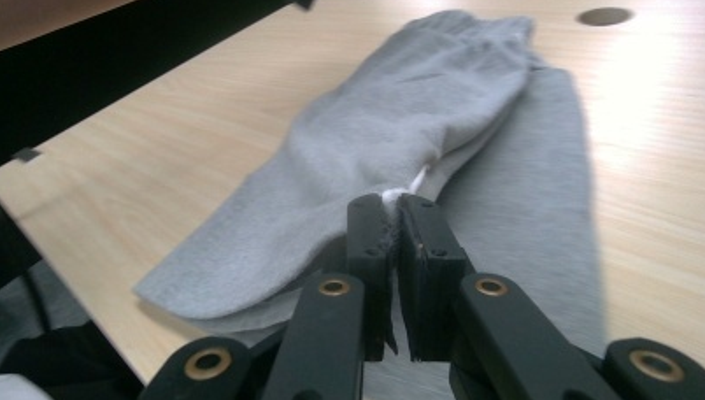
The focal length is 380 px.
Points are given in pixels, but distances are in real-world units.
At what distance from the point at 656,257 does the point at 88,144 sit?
0.559 m

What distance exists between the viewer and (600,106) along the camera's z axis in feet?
0.964

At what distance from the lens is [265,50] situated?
1.811ft

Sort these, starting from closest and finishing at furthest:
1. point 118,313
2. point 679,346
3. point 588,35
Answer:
point 679,346, point 118,313, point 588,35

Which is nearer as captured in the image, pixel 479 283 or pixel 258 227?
pixel 479 283

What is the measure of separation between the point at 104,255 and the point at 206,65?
353mm

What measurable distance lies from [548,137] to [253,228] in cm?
22.1

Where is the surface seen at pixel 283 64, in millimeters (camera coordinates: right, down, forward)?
(-90, -178, 497)

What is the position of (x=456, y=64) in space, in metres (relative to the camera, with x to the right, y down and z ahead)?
(0.090, -0.117, 0.328)

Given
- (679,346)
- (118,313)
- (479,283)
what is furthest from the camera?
(118,313)

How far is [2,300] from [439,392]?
1.538m

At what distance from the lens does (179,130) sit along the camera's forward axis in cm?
43.2

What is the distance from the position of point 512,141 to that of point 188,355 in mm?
276

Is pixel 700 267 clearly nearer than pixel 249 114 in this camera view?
Yes

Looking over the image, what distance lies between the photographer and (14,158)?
48.2cm

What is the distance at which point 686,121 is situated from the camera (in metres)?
0.261

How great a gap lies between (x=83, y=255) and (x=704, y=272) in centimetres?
41.7

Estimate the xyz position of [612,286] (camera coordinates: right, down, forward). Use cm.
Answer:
(13.4, 4.5, 19.4)

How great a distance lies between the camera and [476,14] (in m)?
0.470

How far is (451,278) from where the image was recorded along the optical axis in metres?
0.076

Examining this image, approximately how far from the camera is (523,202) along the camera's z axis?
24.0cm

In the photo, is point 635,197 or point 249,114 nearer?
point 635,197

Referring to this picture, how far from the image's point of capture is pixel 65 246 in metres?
0.328
